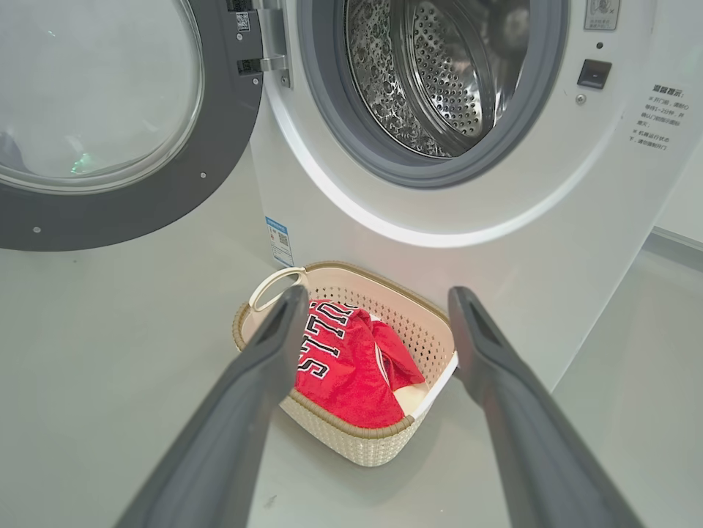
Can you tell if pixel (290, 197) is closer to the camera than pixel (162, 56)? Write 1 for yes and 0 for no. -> 0
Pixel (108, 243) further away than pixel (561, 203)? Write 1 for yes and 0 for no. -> 1
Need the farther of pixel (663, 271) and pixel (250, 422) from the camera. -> The farther one is pixel (663, 271).
